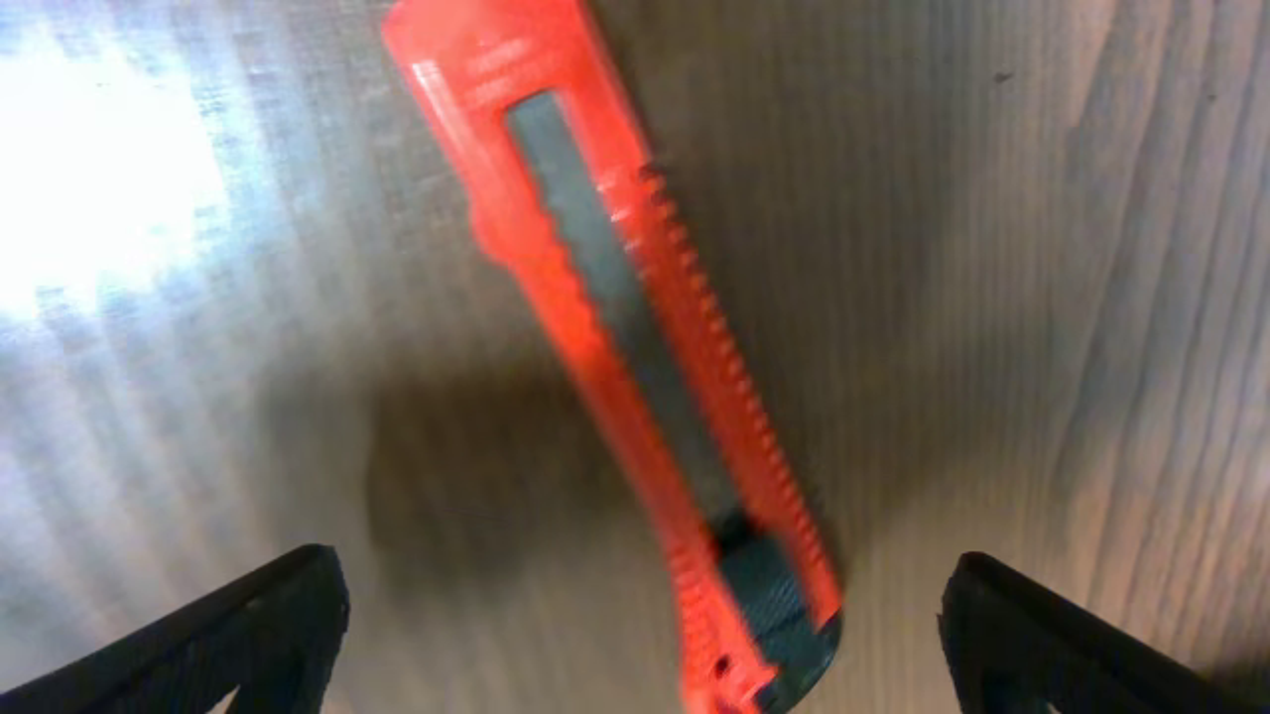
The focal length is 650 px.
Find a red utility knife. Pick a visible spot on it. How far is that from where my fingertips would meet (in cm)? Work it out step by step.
Where the fingertips would meet: pixel (635, 586), depth ≈ 9.5 cm
Red utility knife: pixel (501, 58), depth ≈ 8.2 cm
Forward = object depth − fingertip depth = 8.2 − 9.5 = -1.3 cm
Right of the fingertips ≈ -1.7 cm
Down from the fingertips ≈ -7.2 cm
Total distance = √(forward² + right² + down²) = √((-1.3)² + (-1.7)² + (-7.2)²) = 7.5 cm
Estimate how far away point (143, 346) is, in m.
0.089
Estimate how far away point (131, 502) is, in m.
0.095
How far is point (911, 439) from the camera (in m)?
0.134
